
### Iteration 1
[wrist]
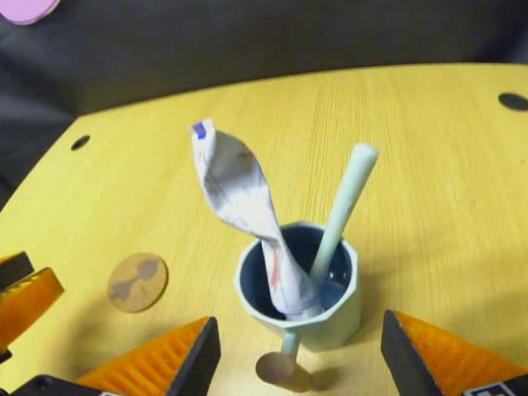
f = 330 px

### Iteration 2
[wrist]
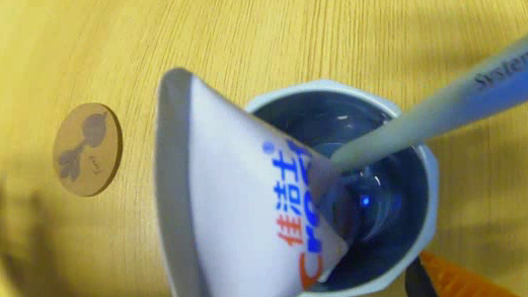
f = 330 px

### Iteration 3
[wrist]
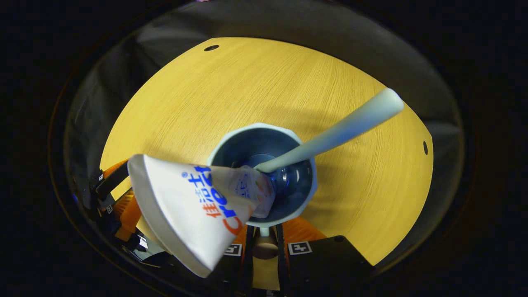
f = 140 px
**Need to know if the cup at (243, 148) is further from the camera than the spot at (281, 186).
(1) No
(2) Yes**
(1) No

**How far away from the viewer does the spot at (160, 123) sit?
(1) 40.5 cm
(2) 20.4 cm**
(2) 20.4 cm

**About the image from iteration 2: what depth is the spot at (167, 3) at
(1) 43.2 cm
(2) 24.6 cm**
(2) 24.6 cm

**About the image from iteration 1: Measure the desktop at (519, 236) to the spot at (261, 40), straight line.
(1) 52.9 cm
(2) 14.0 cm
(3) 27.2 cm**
(1) 52.9 cm

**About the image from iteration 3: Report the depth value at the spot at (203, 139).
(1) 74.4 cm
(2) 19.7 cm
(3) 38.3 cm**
(2) 19.7 cm

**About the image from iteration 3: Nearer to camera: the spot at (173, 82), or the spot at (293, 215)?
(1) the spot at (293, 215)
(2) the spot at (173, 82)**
(1) the spot at (293, 215)

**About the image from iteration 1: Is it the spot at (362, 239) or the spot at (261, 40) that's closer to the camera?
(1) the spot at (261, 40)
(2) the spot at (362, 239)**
(2) the spot at (362, 239)

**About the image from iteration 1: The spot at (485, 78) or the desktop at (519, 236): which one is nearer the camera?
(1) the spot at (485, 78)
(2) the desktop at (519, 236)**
(2) the desktop at (519, 236)

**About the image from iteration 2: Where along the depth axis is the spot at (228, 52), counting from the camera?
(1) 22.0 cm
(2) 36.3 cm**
(1) 22.0 cm

